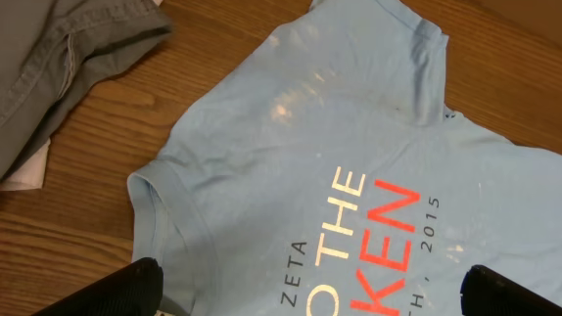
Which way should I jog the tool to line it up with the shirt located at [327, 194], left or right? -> right
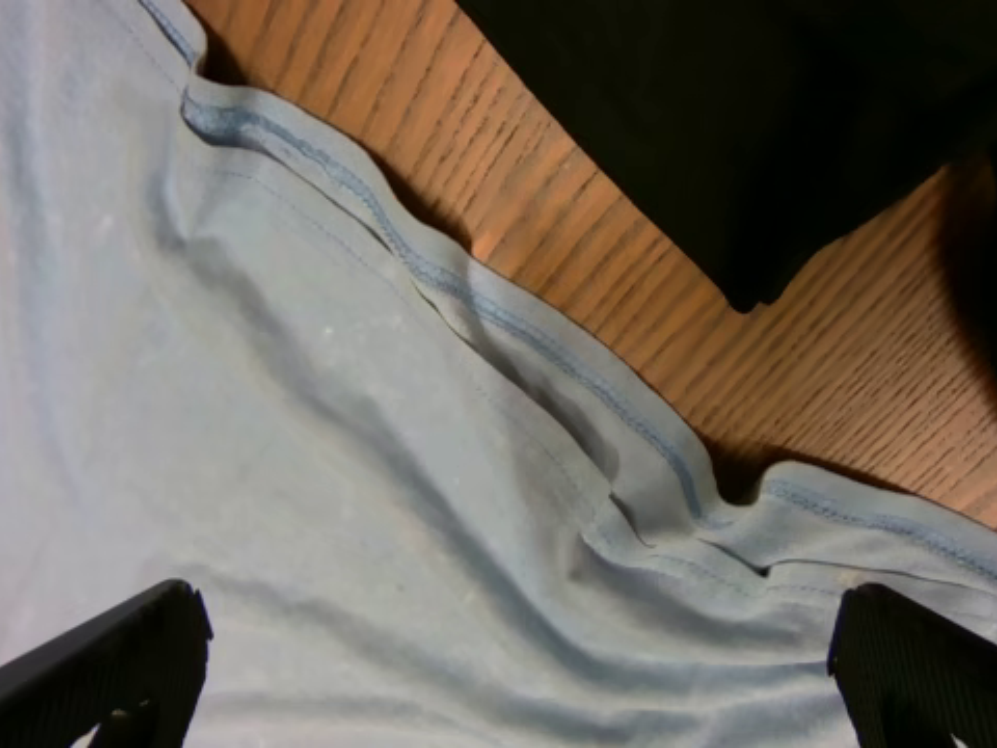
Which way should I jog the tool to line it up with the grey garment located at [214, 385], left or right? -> left
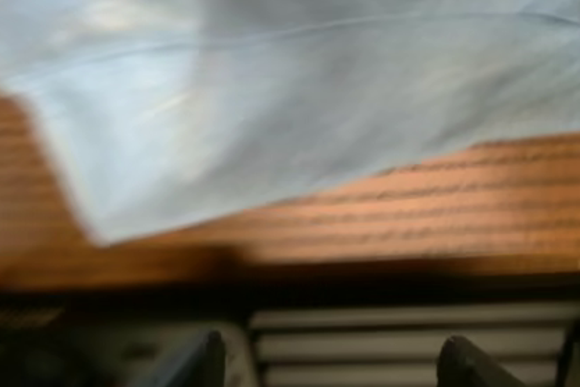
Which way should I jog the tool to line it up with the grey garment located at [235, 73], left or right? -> left
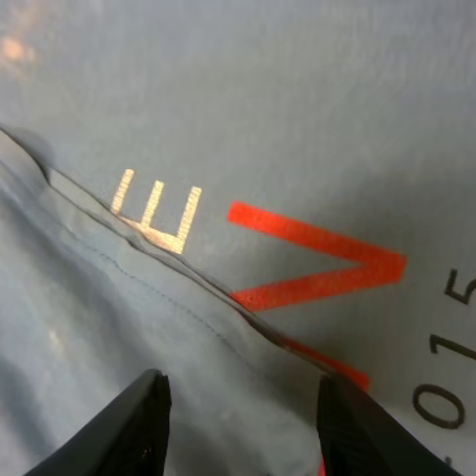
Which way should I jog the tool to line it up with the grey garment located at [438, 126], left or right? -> right
